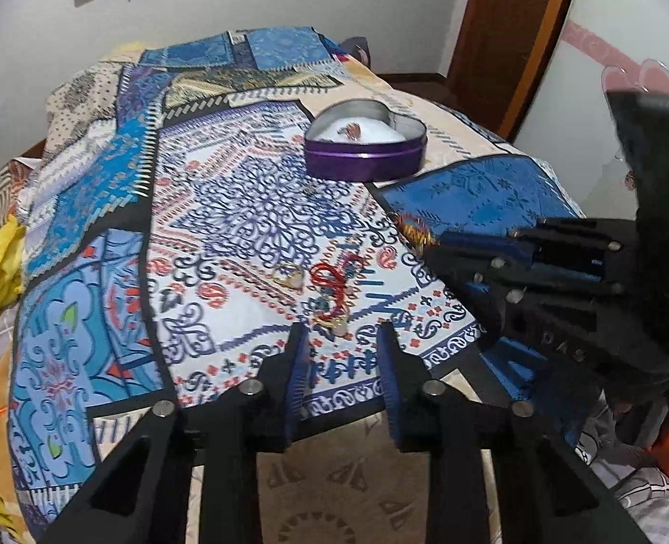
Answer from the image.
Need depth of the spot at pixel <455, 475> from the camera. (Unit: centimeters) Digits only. 4.8
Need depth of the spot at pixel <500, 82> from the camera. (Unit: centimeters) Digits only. 139.4
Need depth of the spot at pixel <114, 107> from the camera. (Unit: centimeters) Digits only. 36.0
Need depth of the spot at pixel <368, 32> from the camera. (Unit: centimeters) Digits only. 132.6
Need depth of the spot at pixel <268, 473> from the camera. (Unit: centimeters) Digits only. 9.6
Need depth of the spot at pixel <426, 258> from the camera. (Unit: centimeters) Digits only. 16.4
